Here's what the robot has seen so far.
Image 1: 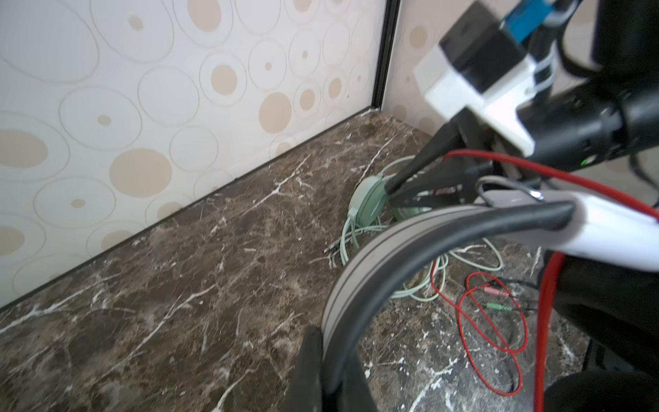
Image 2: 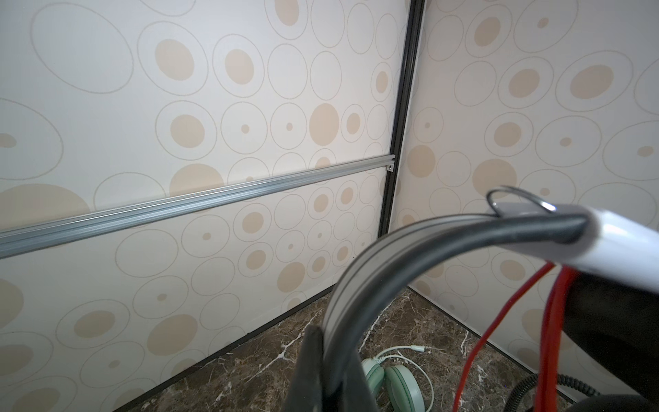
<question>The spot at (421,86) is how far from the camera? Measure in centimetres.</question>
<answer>74.6 centimetres.</answer>
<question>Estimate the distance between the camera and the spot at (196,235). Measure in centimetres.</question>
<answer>52.5 centimetres.</answer>
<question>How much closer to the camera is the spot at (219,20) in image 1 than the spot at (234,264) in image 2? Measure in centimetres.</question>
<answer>17.9 centimetres.</answer>
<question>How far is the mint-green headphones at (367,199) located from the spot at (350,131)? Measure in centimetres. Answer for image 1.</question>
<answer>36.7 centimetres.</answer>
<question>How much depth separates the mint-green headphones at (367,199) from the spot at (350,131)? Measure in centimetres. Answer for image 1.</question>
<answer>29.9 centimetres.</answer>
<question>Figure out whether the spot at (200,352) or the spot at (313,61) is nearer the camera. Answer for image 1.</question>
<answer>The spot at (200,352).</answer>
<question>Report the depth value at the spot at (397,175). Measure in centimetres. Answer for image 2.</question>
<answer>88.4 centimetres.</answer>
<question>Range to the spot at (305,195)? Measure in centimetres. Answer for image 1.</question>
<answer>56.7 centimetres.</answer>
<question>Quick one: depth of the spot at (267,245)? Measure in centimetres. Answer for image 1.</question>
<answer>47.8 centimetres.</answer>
